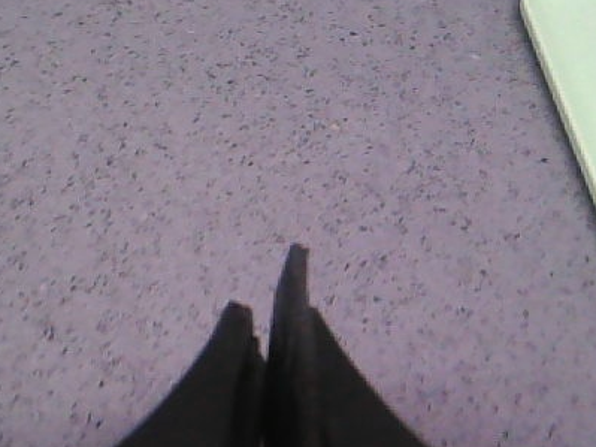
What's the z-distance of the spot at <499, 347> from the camera, in inches? No need to be exact.
Answer: 12
Figure out whether the spot at <414, 365> or the spot at <433, 129> is nearer the camera.
Answer: spot at <414, 365>
Which has the lower depth value, the spot at <577, 370> or the spot at <308, 6>?
Answer: spot at <577, 370>
Estimate depth: the spot at <575, 298>. I need it in inches. No need to be exact.
Answer: 12
Depth estimate for the spot at <566, 139>, please. I need it in inches. No need to be exact.
Answer: 14
